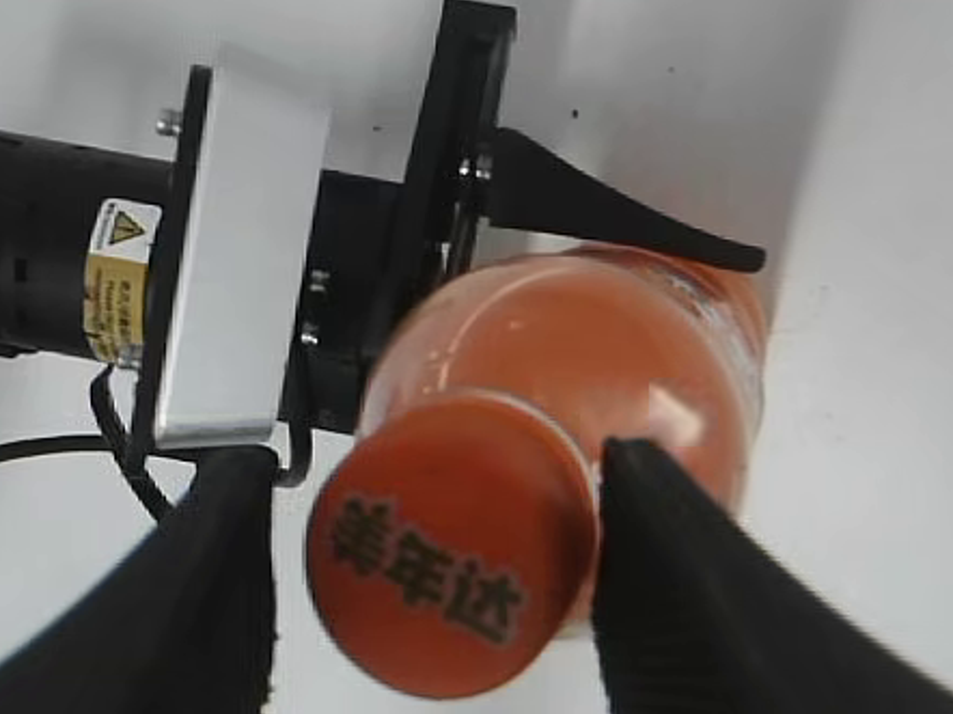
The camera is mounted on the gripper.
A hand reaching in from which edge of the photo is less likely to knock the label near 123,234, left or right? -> right
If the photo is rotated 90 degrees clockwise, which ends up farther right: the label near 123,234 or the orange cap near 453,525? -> the label
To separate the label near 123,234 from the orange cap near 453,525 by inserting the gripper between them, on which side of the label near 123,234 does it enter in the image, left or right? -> right
